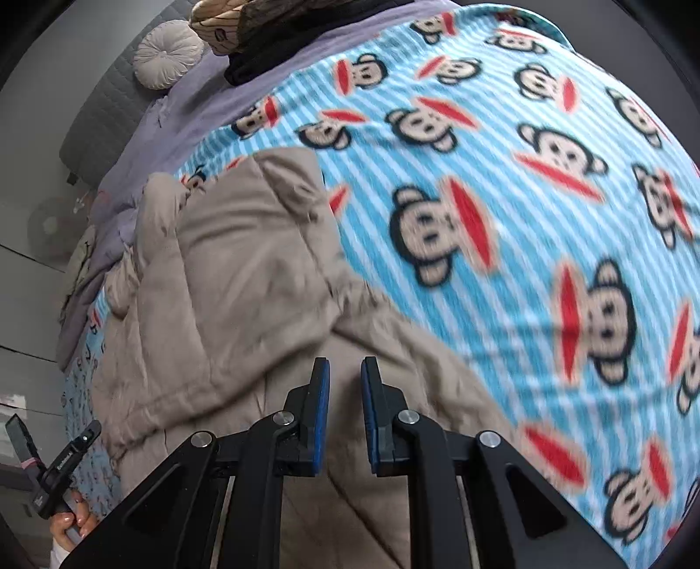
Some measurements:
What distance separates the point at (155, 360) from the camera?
It's roughly 17.9cm from the lens.

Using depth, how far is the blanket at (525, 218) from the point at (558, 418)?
I'd say 12.5cm.

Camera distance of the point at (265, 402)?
The depth is 14.7cm.

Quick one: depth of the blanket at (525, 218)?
I'd say 14.0cm.

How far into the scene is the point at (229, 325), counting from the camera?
The point at (229, 325) sits about 15.3cm away.

